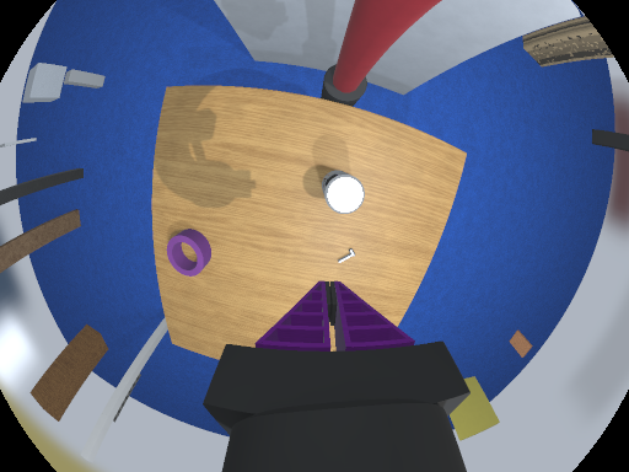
From the viewpoint of this photo, the can at pixel (x=343, y=192) is 0.341 m away.
The 3D distance between the surface at (x=103, y=224) and the can at pixel (x=343, y=192) comes to 1.846 m.
Between the surface at (x=103, y=224) and the surface at (x=267, y=33), the one that comes first in depth is the surface at (x=267, y=33).
The surface at (x=485, y=202) has a depth from the camera of 1.099 m.
Of the surface at (x=119, y=203) and the surface at (x=500, y=261), nearest the camera position is the surface at (x=119, y=203).
